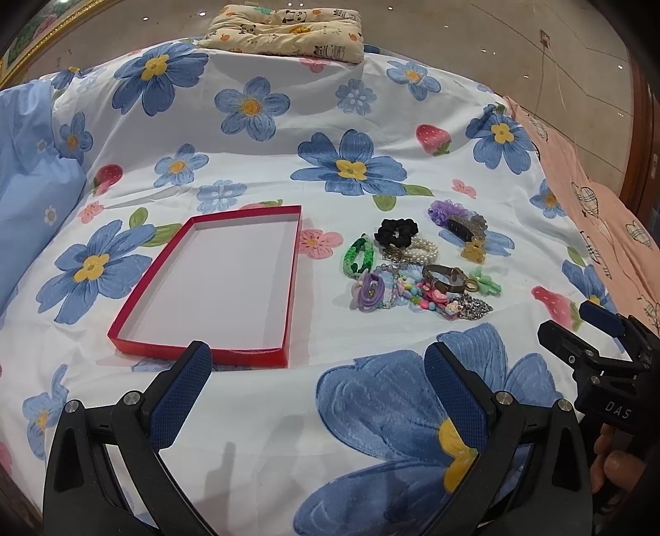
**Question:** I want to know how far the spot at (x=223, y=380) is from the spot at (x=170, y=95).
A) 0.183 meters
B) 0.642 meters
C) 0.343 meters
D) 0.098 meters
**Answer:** B) 0.642 meters

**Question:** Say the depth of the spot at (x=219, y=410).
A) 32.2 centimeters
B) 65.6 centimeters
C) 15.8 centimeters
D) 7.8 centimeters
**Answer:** C) 15.8 centimeters

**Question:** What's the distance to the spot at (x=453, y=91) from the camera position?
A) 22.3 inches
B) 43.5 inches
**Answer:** A) 22.3 inches

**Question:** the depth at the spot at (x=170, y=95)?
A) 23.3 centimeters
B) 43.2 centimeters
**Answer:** B) 43.2 centimeters

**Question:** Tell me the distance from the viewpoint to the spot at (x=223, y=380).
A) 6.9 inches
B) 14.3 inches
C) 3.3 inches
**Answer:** A) 6.9 inches

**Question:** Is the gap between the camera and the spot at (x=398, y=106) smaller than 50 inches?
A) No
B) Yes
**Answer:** B) Yes

